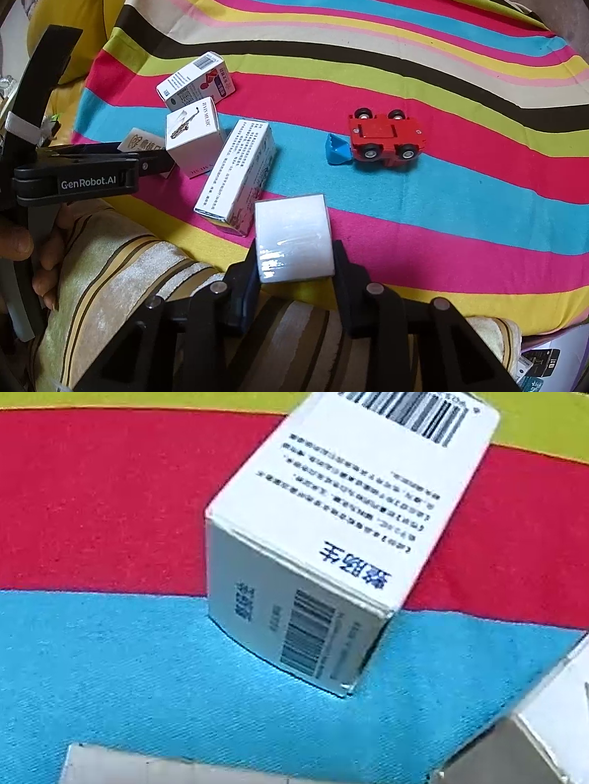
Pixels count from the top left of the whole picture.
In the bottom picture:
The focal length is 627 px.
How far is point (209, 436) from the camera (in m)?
0.170
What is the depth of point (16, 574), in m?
0.147
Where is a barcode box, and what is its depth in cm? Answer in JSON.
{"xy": [348, 514], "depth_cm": 11.2}
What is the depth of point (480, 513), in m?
0.167
